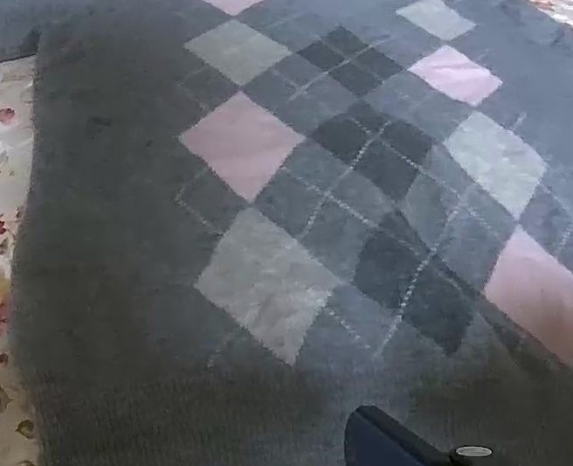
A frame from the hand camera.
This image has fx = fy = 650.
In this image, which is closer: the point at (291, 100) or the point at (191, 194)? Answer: the point at (191, 194)
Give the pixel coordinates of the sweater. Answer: (350, 205)
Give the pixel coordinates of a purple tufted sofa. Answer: not in the image
